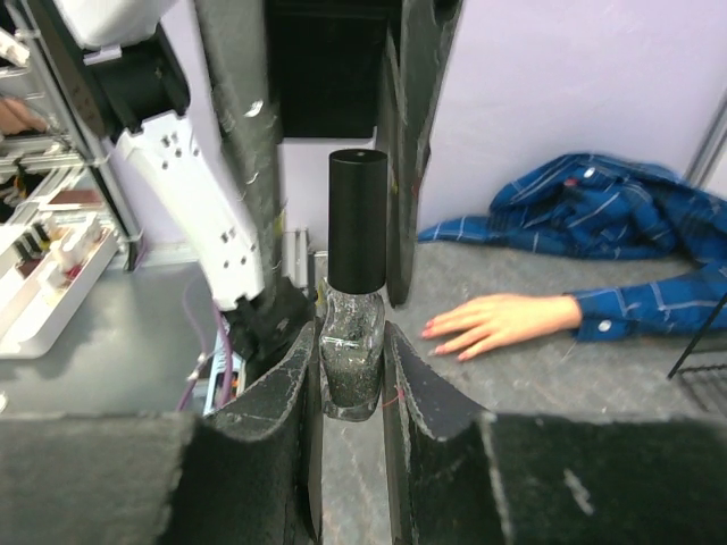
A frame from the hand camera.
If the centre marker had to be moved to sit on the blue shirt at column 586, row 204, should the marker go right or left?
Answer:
right
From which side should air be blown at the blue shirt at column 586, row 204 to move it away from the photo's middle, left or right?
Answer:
left
